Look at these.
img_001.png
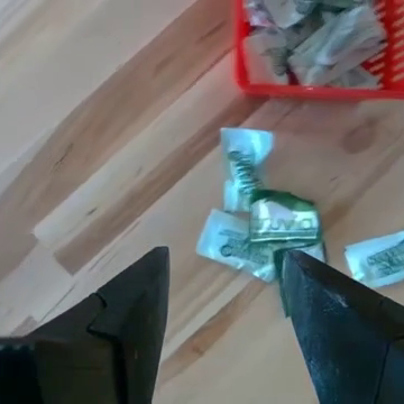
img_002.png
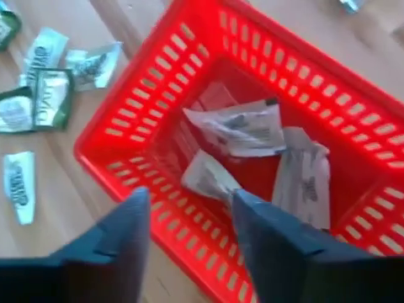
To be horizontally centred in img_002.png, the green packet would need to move right.
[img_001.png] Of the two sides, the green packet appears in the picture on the right.
